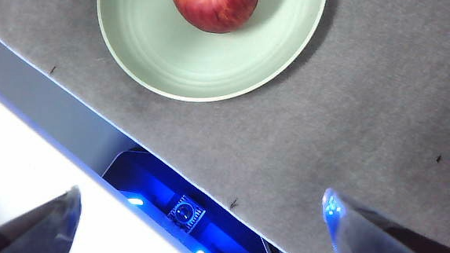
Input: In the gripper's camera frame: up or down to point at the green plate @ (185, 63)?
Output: Up
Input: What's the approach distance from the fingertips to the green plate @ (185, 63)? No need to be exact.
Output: 8 inches
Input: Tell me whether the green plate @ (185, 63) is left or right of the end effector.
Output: Left
